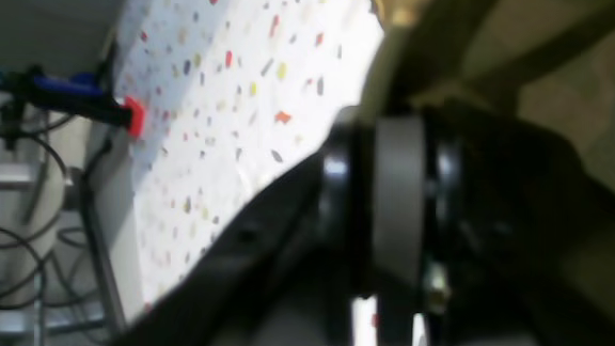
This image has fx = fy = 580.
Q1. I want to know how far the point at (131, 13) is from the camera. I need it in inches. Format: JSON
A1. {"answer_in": 24.4}

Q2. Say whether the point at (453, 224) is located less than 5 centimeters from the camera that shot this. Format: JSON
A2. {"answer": false}

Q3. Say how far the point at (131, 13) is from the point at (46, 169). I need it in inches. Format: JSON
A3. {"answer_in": 22.1}

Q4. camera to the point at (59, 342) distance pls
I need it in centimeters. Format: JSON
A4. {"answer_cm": 94.0}

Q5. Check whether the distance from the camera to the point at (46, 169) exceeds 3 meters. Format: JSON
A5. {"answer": false}

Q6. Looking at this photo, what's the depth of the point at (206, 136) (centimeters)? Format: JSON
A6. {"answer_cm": 42.1}

